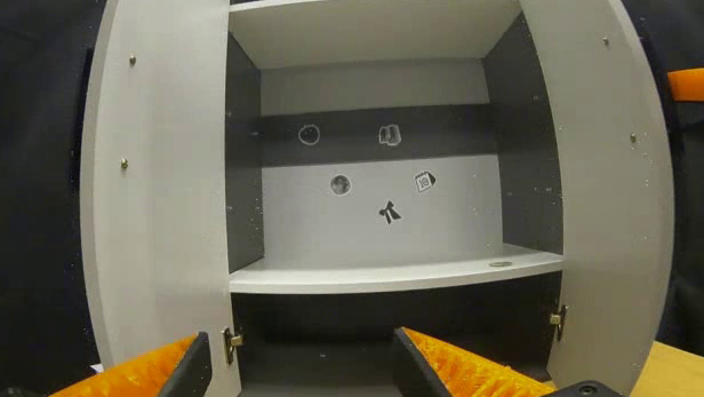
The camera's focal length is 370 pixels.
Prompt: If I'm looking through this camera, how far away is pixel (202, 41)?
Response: approx. 37.8 centimeters

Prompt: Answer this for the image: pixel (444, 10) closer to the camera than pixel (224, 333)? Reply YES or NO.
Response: NO

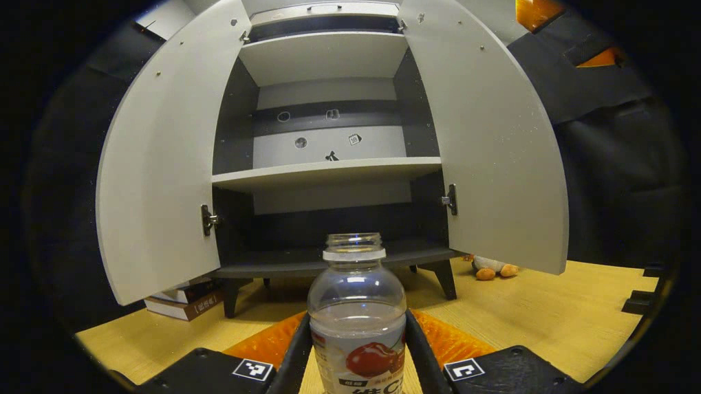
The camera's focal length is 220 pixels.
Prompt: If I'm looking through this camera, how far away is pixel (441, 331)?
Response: approx. 9.5 centimeters

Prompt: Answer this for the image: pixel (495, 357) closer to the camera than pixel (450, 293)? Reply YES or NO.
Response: YES

